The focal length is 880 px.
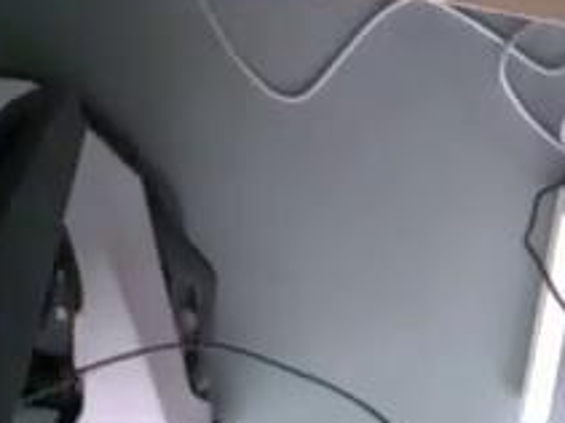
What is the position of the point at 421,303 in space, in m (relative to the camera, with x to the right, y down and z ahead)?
(0.181, 0.118, 1.127)

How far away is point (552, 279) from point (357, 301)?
0.254 m

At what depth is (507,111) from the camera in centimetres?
106.8

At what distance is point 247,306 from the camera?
112.6cm

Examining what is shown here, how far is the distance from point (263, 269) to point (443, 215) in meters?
0.236

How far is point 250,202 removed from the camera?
1095 mm

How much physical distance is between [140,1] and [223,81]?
13.6cm

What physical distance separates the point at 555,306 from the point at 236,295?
1.348ft

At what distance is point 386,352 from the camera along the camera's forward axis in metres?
1.141

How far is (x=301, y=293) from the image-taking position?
1122 millimetres

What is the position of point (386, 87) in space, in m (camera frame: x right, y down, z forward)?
(0.129, -0.153, 1.060)

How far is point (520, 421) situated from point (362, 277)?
295 mm

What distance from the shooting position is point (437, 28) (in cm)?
104.4

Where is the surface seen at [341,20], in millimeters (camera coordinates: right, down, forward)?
(72, -230, 1035)

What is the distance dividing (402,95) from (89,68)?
1.245ft

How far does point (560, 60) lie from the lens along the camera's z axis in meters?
1.057

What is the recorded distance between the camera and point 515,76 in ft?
3.482

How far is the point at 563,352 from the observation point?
1.147 meters
